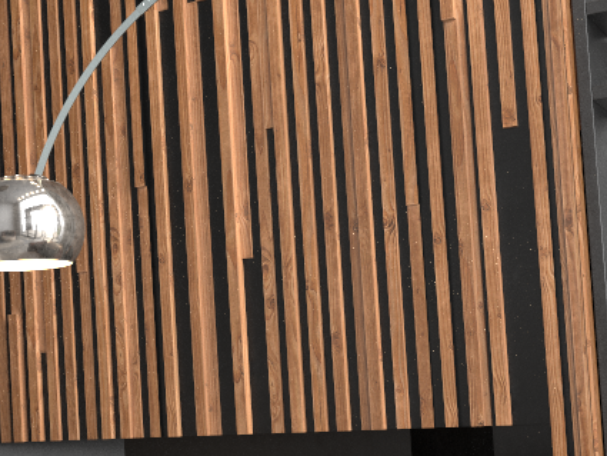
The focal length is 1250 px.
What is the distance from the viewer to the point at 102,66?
4.86m

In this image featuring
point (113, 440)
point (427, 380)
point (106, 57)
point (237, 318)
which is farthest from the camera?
point (113, 440)

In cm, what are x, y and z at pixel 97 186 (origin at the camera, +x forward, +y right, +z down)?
(482, -80, -16)

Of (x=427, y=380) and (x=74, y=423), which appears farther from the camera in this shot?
(x=74, y=423)

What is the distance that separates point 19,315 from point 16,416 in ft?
1.34

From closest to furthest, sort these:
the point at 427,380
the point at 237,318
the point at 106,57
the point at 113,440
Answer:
the point at 427,380
the point at 237,318
the point at 106,57
the point at 113,440

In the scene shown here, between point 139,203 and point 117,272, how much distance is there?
275mm

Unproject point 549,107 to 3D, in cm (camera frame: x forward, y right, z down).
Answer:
(415, 77, -37)

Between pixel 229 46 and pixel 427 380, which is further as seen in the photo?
pixel 229 46

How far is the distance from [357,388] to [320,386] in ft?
0.43

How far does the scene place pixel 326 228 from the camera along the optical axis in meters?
4.40

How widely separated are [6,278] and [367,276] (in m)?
1.58

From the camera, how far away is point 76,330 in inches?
190

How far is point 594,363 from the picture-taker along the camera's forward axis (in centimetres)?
413

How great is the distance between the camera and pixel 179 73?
470cm

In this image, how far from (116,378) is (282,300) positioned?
76 cm

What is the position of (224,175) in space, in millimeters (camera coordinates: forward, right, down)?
(4573, -287, -191)

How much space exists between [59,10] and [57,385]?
4.91ft

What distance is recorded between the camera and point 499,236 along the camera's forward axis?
4.17 metres

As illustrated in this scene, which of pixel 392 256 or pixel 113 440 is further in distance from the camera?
pixel 113 440

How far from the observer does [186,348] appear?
462 cm

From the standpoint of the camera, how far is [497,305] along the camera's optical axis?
4123 millimetres

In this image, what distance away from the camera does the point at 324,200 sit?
14.5 feet
